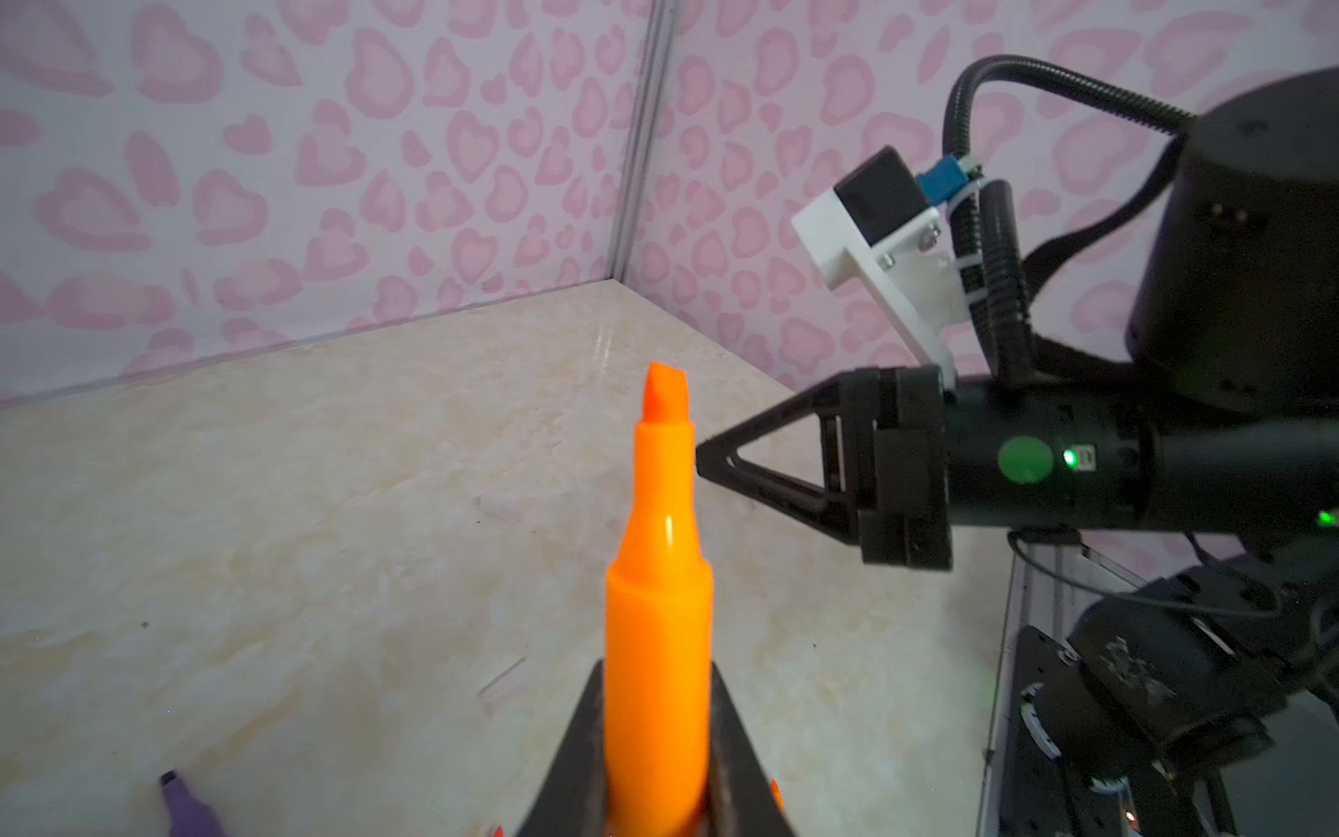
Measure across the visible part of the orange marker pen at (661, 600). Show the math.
Real size ≈ 1.4 cm
Edges: (606, 599), (711, 601)
Apparent size = √((711 − 606)² + (601 − 599)²) = 105 px
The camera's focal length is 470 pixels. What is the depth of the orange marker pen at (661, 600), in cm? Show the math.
Depth = focal length × real size / apparent size = 470 × 1.4 / 105 = 6.3 cm
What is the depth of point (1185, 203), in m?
0.116
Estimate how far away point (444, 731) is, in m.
0.281
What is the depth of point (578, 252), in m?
0.823
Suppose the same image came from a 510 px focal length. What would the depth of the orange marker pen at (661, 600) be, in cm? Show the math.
Depth = focal length × real size / apparent size = 510 × 1.4 / 105 = 6.8 cm
